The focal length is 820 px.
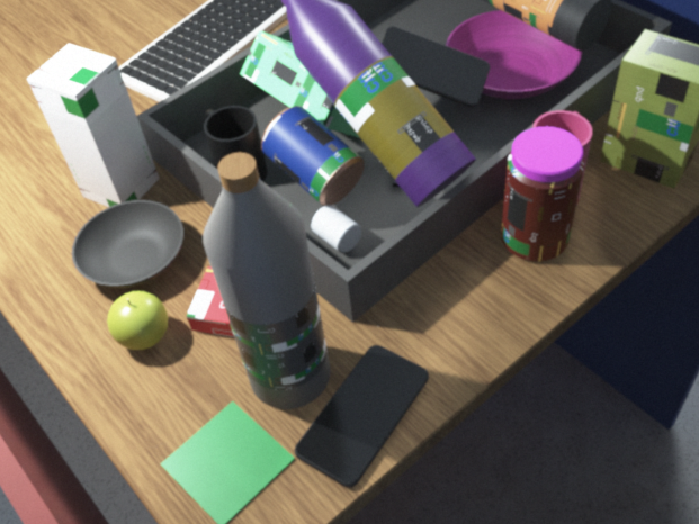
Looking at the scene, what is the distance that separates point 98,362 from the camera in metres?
0.915

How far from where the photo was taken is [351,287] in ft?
2.876

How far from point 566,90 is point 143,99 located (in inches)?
23.90

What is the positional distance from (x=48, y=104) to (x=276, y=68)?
290mm

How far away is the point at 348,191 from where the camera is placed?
1.005m

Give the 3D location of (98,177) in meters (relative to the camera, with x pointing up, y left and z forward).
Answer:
(0.106, 0.312, 1.021)

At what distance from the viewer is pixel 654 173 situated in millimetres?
1012

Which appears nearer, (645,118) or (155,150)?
(645,118)

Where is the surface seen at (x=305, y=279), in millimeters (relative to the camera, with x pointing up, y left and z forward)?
(-16, 39, 730)

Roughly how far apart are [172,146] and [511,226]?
43.0cm

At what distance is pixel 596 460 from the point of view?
174.1cm

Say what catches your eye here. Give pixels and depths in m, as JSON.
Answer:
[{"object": "bowl", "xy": [514, 55], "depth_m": 1.189}, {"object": "tile", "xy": [227, 463], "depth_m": 0.822}, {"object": "bottle", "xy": [267, 287], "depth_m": 0.698}]

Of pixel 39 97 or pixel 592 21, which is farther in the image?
pixel 592 21

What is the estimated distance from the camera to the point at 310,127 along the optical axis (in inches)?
38.14

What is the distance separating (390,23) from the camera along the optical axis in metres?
1.271

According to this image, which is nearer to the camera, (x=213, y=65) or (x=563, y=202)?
(x=563, y=202)

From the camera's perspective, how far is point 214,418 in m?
0.855

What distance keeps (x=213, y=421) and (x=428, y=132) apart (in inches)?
15.45
